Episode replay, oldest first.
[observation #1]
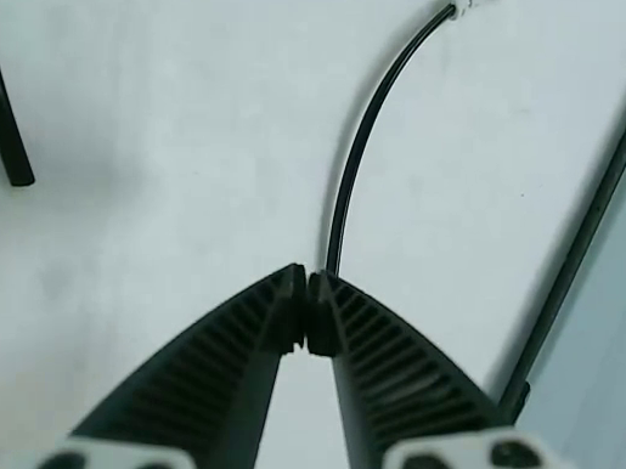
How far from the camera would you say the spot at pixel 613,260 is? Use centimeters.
29.6cm
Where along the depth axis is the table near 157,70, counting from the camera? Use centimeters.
14.6cm
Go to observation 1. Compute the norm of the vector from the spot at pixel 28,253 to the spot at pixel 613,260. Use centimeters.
28.0cm
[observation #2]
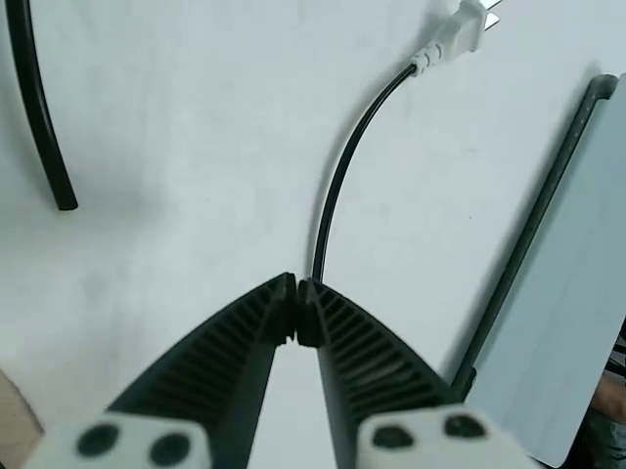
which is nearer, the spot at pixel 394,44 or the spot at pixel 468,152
the spot at pixel 394,44
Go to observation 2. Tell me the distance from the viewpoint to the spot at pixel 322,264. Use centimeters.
19.9cm
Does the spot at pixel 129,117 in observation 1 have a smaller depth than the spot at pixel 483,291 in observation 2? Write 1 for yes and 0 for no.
1
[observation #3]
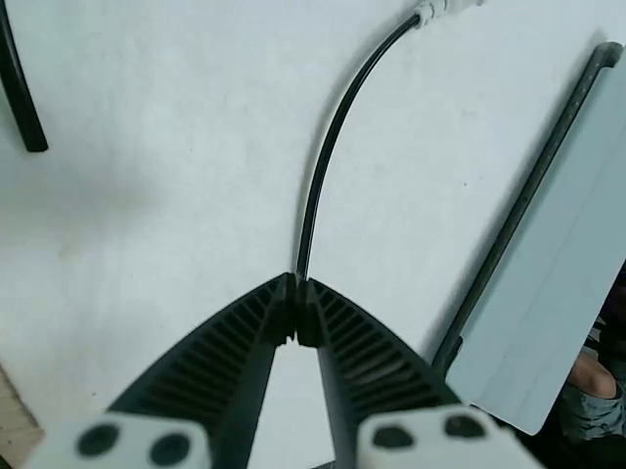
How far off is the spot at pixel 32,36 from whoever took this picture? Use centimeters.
11.4cm
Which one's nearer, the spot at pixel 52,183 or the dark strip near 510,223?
the spot at pixel 52,183
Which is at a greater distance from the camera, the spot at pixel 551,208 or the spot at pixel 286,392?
the spot at pixel 551,208
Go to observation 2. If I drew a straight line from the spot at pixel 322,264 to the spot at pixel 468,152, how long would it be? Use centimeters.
11.2cm
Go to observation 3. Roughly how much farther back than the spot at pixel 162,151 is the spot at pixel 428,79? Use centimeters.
6.6cm
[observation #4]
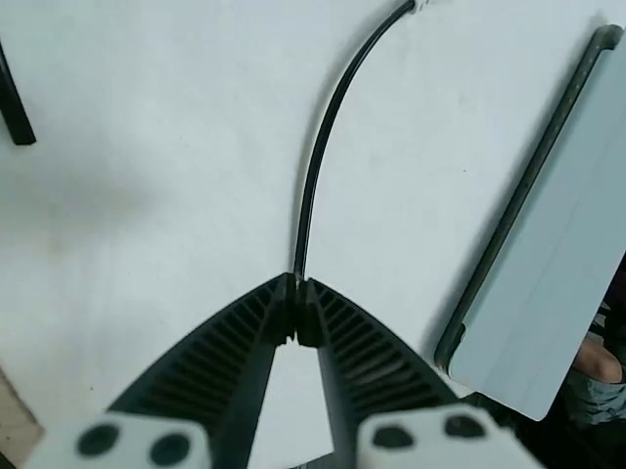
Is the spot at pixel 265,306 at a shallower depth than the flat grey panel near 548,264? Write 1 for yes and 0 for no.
1
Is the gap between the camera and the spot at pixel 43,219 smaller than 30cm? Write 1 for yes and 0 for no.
1
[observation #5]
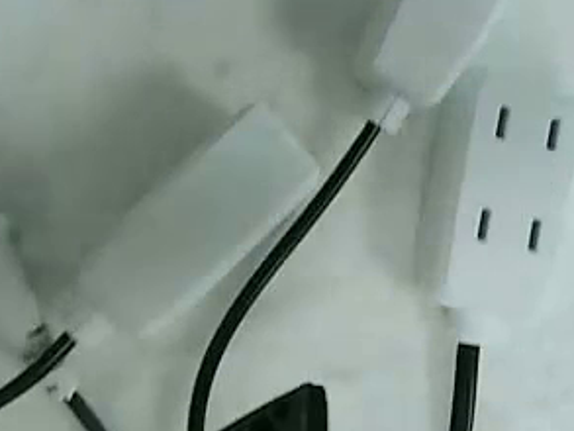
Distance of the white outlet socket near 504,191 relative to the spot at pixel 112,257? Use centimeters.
9.3cm
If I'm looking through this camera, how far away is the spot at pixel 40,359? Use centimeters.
19.8cm
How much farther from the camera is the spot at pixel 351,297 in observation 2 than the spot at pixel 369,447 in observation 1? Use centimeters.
13.5cm
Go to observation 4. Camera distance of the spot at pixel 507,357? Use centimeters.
31.0cm
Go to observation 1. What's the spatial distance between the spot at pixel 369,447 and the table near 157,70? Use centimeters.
10.9cm
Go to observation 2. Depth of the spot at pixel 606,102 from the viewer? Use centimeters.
29.6cm
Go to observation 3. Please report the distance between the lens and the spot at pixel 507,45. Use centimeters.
23.8cm
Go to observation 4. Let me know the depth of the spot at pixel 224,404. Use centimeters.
8.4cm
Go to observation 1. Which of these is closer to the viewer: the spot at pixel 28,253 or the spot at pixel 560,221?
the spot at pixel 28,253
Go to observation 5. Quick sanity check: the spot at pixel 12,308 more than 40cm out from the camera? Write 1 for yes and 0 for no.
0
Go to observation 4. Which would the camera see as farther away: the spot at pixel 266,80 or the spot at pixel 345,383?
the spot at pixel 266,80
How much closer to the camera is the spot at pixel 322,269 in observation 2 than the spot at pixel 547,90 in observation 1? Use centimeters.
5.0cm
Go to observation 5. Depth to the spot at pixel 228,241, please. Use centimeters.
19.4cm
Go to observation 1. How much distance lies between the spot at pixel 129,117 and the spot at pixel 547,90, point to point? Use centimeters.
19.2cm
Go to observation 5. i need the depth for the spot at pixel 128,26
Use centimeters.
22.2cm
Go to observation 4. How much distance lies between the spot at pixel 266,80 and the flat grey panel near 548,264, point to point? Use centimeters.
24.3cm
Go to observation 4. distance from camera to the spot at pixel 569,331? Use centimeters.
34.4cm
